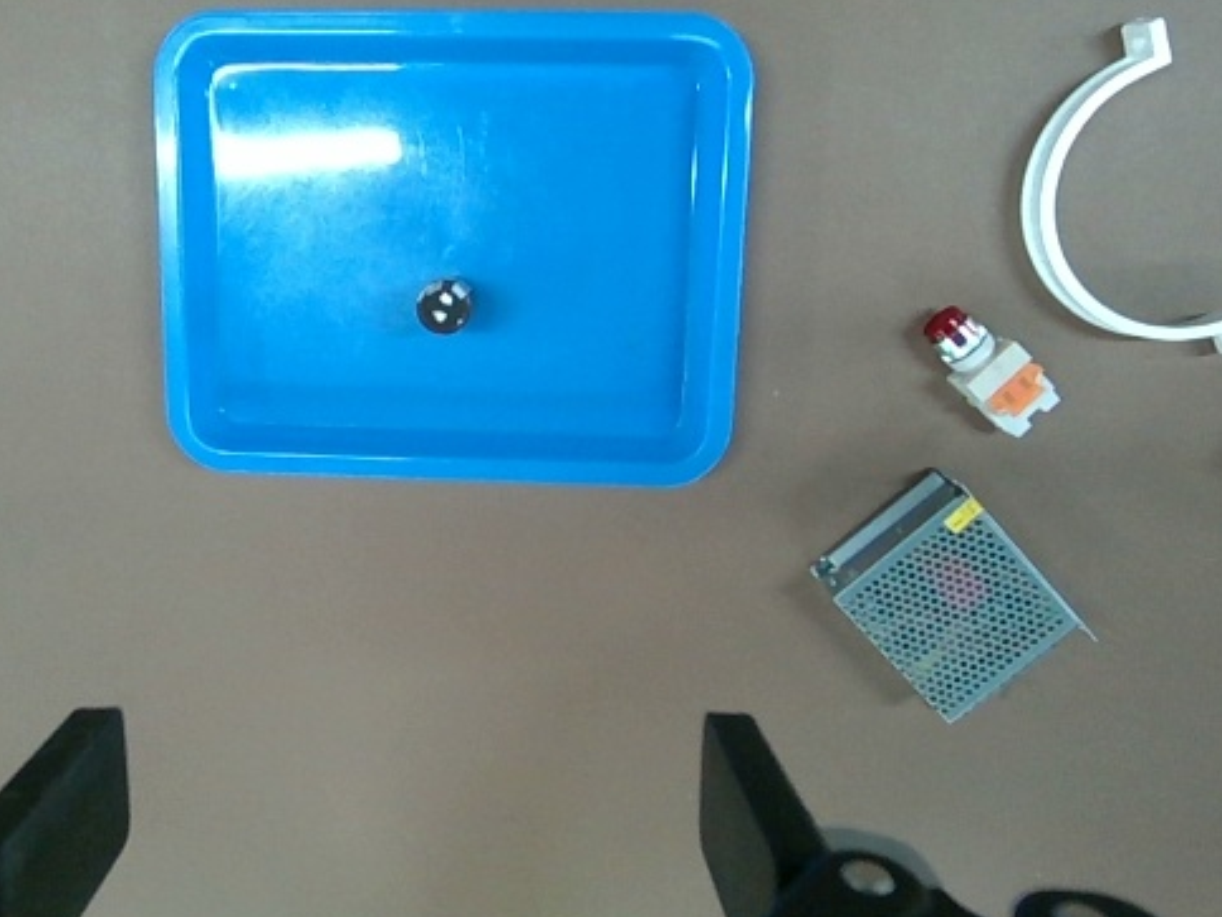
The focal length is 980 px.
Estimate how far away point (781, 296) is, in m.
0.581
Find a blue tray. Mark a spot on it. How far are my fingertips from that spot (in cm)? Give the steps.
Where the fingertips would meet: pixel (413, 767), depth ≈ 16.4 cm
Blue tray: pixel (549, 160), depth ≈ 57.3 cm
Forward = object depth - fingertip depth = 57.3 - 16.4 = 40.9 cm
Right of the fingertips ≈ 5.4 cm
Down from the fingertips ≈ -20.1 cm
Total distance = √(forward² + right² + down²) = √(40.9² + 5.4² + (-20.1)²) = 45.9 cm
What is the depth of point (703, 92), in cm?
55.4
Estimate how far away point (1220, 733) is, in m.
0.618
